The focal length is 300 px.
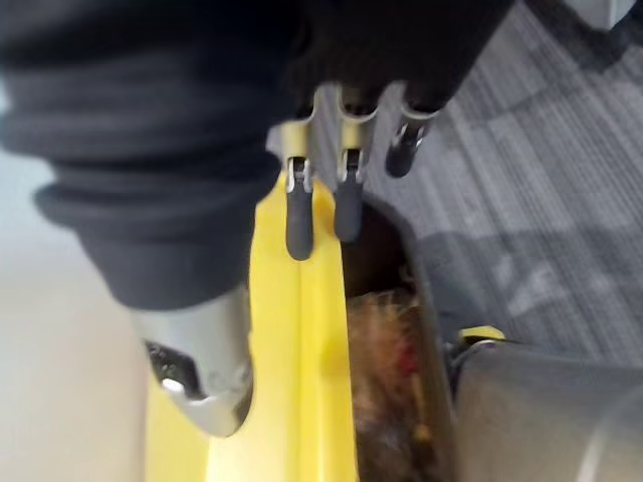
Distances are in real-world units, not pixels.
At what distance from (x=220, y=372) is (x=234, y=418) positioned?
0.077 ft

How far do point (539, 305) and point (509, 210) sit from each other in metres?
0.16

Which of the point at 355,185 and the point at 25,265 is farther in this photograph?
the point at 25,265

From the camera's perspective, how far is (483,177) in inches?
21.64

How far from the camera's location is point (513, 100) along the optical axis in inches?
21.61

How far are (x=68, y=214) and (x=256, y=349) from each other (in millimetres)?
134

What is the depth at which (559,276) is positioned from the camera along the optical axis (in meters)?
0.45

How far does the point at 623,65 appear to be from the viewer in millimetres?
463

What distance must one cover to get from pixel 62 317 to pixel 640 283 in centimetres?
69.9

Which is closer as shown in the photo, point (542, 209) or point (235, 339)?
point (235, 339)

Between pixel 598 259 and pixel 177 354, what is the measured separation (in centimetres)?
57.0

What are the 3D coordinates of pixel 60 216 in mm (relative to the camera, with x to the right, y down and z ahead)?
(-42, -6, 51)

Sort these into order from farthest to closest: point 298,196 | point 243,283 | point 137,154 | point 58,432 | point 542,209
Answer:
point 542,209 > point 58,432 > point 298,196 > point 243,283 > point 137,154

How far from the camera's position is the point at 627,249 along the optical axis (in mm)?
417

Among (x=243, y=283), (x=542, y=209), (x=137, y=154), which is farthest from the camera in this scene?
(x=542, y=209)

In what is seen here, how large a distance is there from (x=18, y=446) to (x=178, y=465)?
195mm

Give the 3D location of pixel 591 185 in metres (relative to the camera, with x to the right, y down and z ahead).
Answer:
(0.422, -0.102, 0.457)

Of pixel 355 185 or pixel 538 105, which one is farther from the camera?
pixel 538 105

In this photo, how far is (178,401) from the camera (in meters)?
0.08

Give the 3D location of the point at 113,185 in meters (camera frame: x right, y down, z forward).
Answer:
(-0.033, -0.011, 0.050)

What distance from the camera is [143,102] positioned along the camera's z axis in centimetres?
4.3

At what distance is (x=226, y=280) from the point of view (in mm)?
69

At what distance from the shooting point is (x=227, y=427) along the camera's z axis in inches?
3.70
